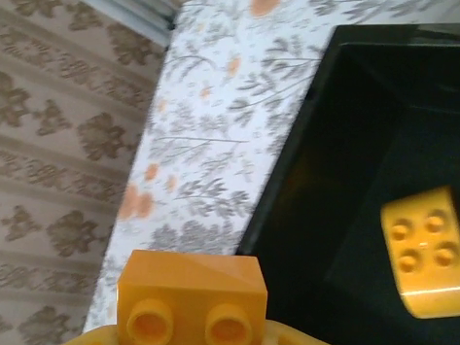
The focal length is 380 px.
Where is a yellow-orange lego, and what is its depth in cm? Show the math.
Pixel: (437, 282)
Edges: (409, 198), (449, 315)
Size in pixels = √((449 − 409)² + (315 − 198)²) = 124 px
True size ≈ 5.9 cm
Distance = focal length × true size ÷ size in pixels = 380 × 5.9 ÷ 124 = 18.1 cm
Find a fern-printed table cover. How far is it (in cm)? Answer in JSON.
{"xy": [249, 44], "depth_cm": 35.2}
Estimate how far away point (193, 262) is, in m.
0.088
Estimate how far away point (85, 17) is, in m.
0.486
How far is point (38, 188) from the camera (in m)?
0.495
